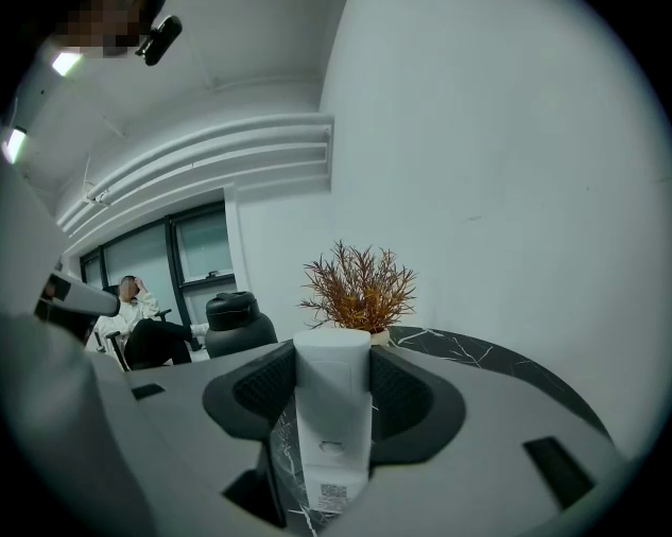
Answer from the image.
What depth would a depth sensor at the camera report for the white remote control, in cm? around 7.8 cm
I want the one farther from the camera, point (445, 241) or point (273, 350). point (445, 241)
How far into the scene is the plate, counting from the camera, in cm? can't see any plate
